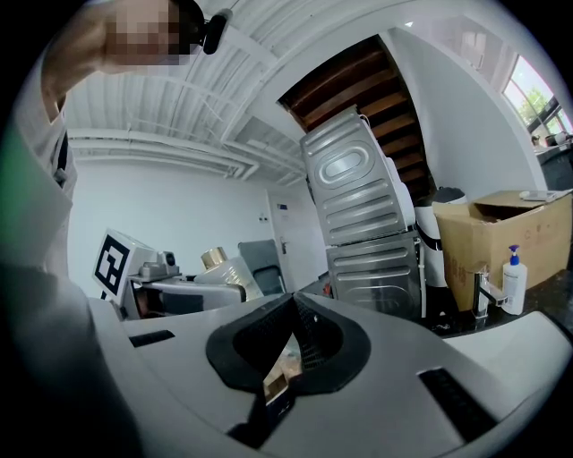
Do you have the bottle in sight? (yes/no)
Answer: Yes
